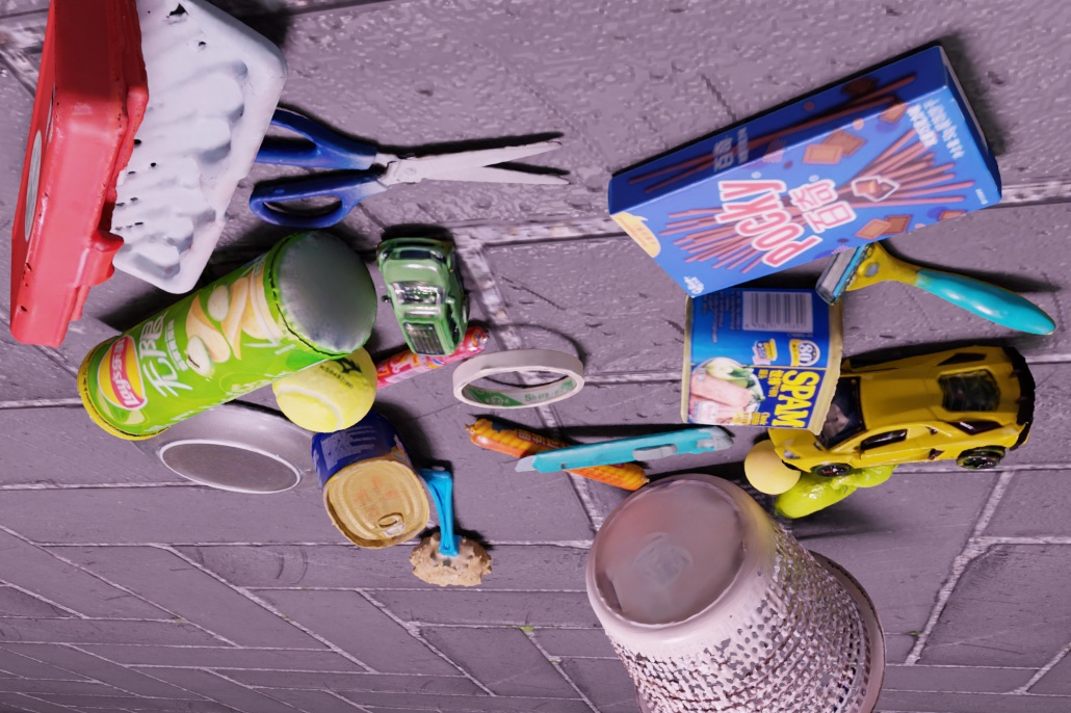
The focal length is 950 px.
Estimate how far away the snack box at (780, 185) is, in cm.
44.4
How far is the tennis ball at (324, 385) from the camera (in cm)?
61.1
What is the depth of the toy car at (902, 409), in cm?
58.2
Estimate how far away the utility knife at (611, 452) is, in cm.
70.9
